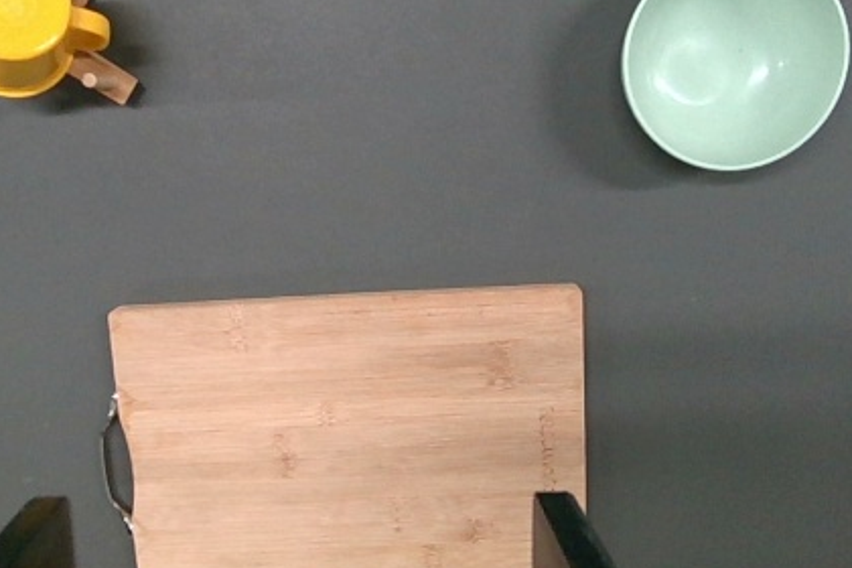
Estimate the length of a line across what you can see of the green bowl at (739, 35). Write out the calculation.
True size ≈ 13.1 cm
Opposite edges: (623, 55), (848, 55)
Size in pixels = 848 - 623 = 225 px
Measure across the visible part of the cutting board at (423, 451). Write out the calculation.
True size ≈ 32.3 cm
Opposite edges: (133, 465), (582, 444)
Size in pixels = √((582 - 133)² + (465 - 444)²) = 449 px
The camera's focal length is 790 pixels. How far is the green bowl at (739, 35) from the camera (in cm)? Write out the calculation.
Depth = focal length · true size / size in pixels = 790 · 13.1 / 225 = 46.0 cm
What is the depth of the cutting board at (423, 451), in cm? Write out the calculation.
Depth = focal length · true size / size in pixels = 790 · 32.3 / 449 = 56.8 cm
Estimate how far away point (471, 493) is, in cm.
56.0
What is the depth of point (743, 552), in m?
0.573
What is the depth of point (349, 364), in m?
0.549
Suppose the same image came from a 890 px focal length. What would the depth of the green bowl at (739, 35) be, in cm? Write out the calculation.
Depth = focal length · true size / size in pixels = 890 · 13.1 / 225 = 51.8 cm
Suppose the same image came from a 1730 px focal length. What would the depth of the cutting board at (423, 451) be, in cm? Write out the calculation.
Depth = focal length · true size / size in pixels = 1730 · 32.3 / 449 = 124.5 cm
